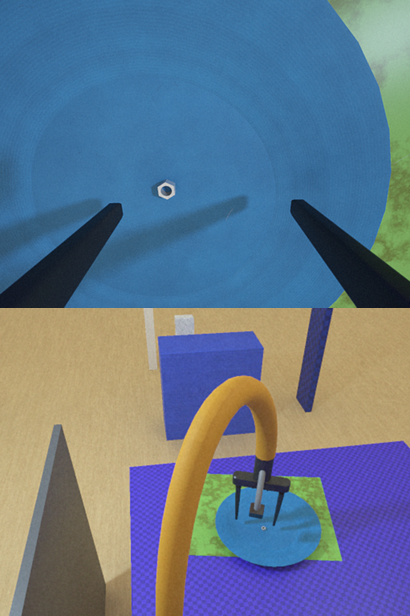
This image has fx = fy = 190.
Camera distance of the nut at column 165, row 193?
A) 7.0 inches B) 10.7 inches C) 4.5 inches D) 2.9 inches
C)

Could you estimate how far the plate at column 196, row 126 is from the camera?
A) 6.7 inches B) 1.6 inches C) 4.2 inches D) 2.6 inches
C)

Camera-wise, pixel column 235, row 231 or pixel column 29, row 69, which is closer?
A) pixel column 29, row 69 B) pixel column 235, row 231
A)

